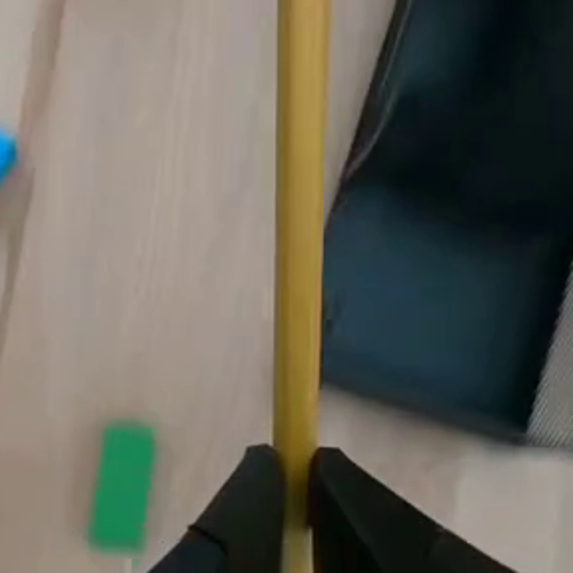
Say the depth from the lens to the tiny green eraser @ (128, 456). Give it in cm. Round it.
25
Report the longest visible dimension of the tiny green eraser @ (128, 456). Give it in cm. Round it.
5
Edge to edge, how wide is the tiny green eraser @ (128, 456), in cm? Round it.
2
